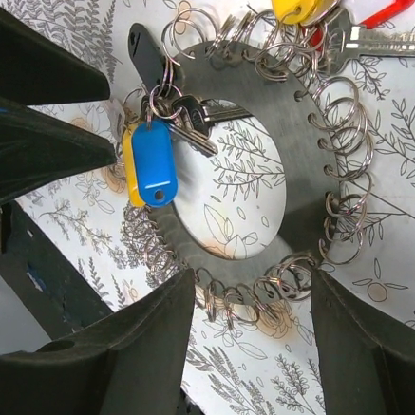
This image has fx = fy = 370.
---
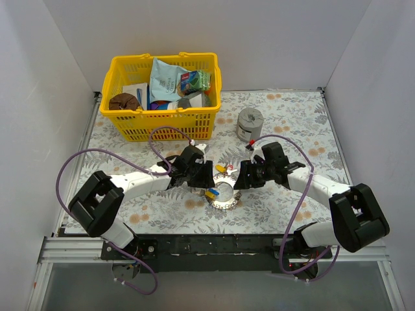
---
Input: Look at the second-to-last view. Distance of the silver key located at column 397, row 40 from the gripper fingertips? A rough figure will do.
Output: Distance is 10 cm.
